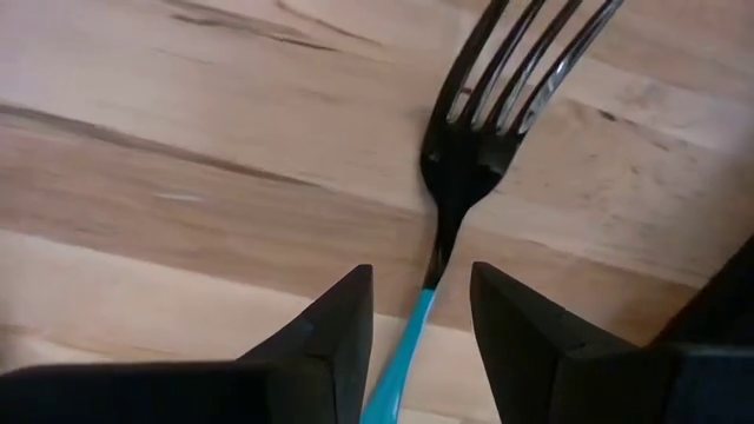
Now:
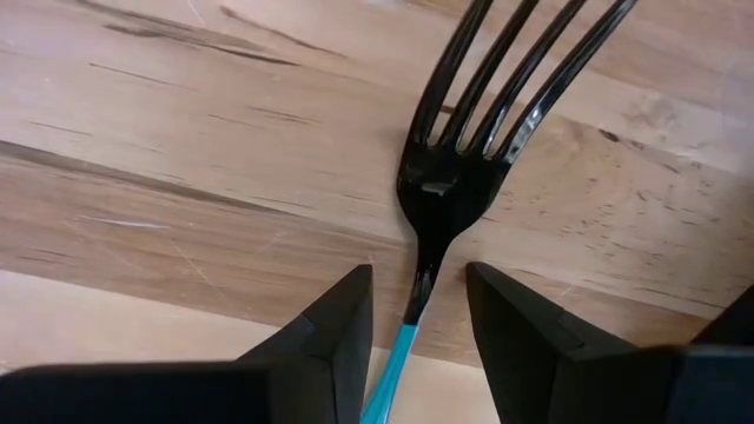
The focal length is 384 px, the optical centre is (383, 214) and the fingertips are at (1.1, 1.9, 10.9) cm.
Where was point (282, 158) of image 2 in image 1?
[317, 134]
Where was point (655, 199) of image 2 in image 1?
[648, 174]
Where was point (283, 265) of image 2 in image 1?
[310, 235]
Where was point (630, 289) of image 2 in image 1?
[626, 259]
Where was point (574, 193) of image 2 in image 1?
[576, 168]
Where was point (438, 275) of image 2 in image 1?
[454, 246]
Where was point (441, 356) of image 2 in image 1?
[455, 326]
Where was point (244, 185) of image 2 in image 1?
[280, 159]
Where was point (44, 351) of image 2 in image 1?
[85, 323]
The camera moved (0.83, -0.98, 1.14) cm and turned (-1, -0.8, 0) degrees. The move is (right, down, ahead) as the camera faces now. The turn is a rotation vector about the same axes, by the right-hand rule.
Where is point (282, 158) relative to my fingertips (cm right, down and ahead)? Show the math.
Match in image 1: (317, 134)
Lens distortion: small
Without the rotation = (317, 134) rotated by (1, 0.8, 0) degrees = (322, 127)
Shift in x = 322 - 282 = 40 px
Pixels from centre = 322 - 383 = -61 px
Depth = (focal length * move right - pixels from centre * move ahead) / shift = (384 * 0.83 - (-61) * 1.14) / 40 = (318.72 - (-69.54)) / 40 = 388.26 / 40 = 9.7 cm
Right of the camera = (x - centre x) * depth / focal length = (282 - 383) * 9.7 / 384 = -2.6 cm
Down from the camera = (y - centre y) * depth / focal length = (158 - 214) * 9.7 / 384 = -1.4 cm
Offset = (right, down, depth) - fingertips = (-2.6, -1.4, 9.7) - (1.1, 1.9, 10.9) = (-3.7, -3.3, -1.2) cm
Would the fingertips close on that exact spot? no
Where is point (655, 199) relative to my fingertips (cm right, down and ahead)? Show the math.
Match in image 1: (648, 174)
Lens distortion: small
Without the rotation = (648, 174) rotated by (1, 0.8, 0) degrees = (657, 167)
Shift in y = 167 - 199 = -32 px
Pixels from centre = 167 - 214 = -47 px
Depth = (focal length * move down - pixels from centre * move ahead) / shift = (384 * (-0.98) - (-47) * 1.14) / (-32) = (-376.32 - (-53.58)) / (-32) = -322.74 / (-32) = 10.1 cm
Right of the camera = (x - centre x) * depth / focal length = (655 - 383) * 10.1 / 384 = 7.2 cm
Down from the camera = (y - centre y) * depth / focal length = (199 - 214) * 10.1 / 384 = -0.4 cm
Offset = (right, down, depth) - fingertips = (7.2, -0.4, 10.1) - (1.1, 1.9, 10.9) = (6.1, -2.3, -0.8) cm
Would the fingertips close on that exact spot? no
